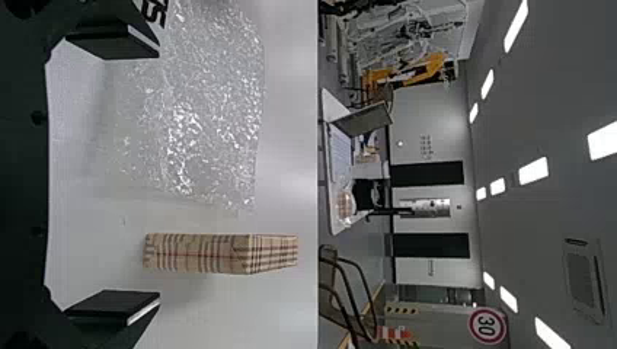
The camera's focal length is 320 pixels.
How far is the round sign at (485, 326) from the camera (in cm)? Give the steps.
Physical span: about 45.3 cm
Edges: (469, 326), (505, 326)
Span in pixels = 505 - 469 = 36 px
Distance from the camera = focal length * physical span / span in pixels = 320 * 45.3 / 36 = 402.7 cm
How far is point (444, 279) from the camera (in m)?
9.651
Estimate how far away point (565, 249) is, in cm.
379.2
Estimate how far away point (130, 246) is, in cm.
26.1
